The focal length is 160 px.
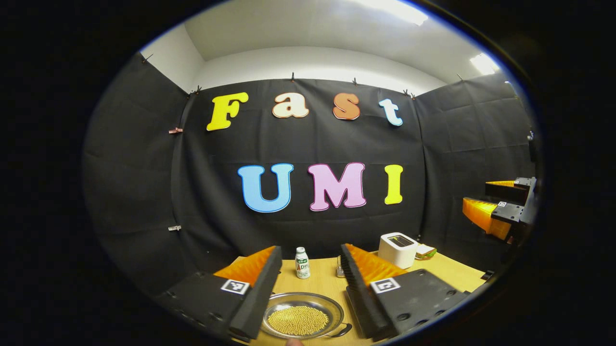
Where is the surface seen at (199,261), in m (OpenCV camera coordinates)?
(-0.780, 0.701, 0.745)

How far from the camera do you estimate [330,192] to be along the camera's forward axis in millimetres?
912

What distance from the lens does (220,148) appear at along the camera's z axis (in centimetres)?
89.3

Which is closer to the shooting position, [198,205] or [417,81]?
[198,205]

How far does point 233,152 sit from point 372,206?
97.8 cm

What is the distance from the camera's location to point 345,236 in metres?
0.899

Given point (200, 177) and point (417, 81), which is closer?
point (200, 177)

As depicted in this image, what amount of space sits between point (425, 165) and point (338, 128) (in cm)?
75.9

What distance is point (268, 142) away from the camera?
0.917m

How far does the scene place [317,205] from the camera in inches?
35.77

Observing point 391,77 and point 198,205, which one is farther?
point 391,77

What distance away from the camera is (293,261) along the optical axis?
785 millimetres

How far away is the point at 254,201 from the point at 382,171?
0.845m

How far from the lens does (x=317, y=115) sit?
3.097 ft

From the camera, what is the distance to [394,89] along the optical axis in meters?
1.013

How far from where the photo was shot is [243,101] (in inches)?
36.14

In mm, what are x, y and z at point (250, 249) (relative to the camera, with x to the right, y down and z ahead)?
(-368, 536, 844)

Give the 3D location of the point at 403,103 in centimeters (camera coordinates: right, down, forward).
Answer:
(79.2, -68.5, 95.5)

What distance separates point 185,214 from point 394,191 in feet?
4.885

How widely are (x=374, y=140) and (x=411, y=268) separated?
896mm

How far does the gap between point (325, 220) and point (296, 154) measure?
1.595 feet
